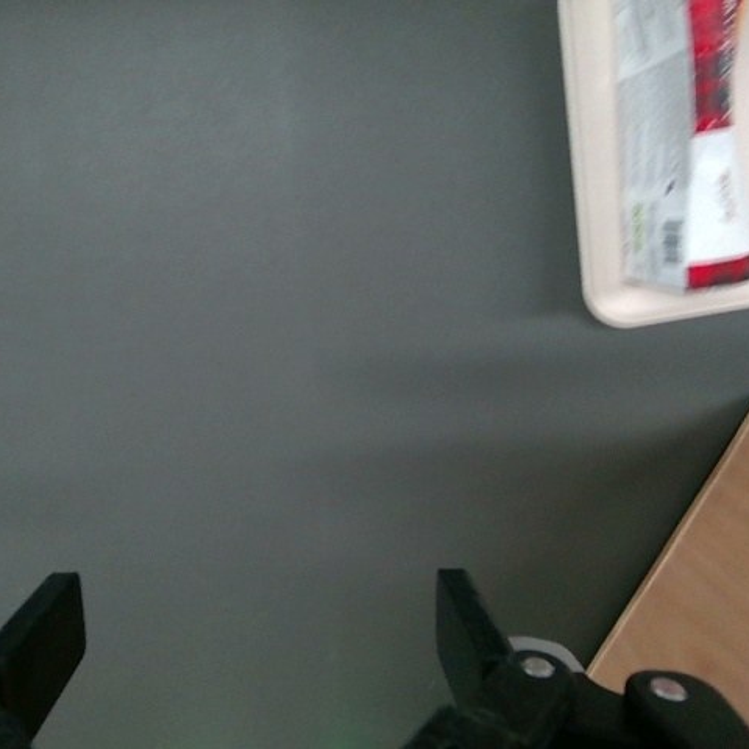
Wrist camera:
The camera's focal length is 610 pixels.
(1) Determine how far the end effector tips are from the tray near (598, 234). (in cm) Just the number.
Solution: 40.7
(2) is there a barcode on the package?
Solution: yes, there's a barcode on its pale side.
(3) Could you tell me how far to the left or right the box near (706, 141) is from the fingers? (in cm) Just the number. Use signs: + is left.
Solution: -25.2
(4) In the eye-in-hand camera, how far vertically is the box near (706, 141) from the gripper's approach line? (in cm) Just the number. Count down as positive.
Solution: -16.0
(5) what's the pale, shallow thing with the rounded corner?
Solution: a tray
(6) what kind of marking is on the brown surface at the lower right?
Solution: it has a wood grain look.
